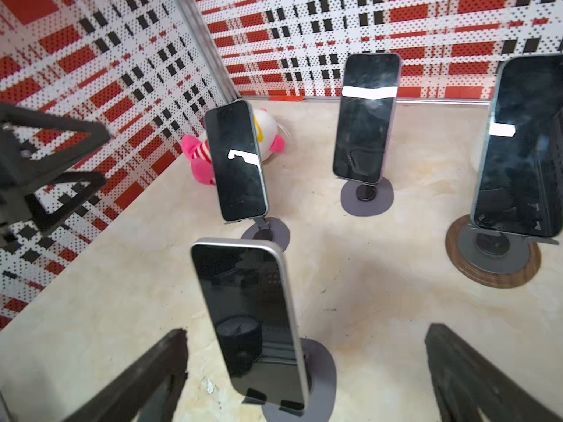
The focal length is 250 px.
[request] Robot, how far forward along the tool axis is the black phone near x=230, y=126 from your fingertips (cm)?
[reply] 28.2 centimetres
[request] What translation, sideways and vertical only, points the jaws at the black phone near x=230, y=126 (cm)?
[reply] left by 9.9 centimetres, up by 2.8 centimetres
[request] left or right for the slotted grey metal phone stand near x=365, y=199
[reply] right
[request] fingertips to the slotted grey metal phone stand near x=365, y=199, forward component along the gripper's axis only (cm)?
[reply] 28.5 centimetres
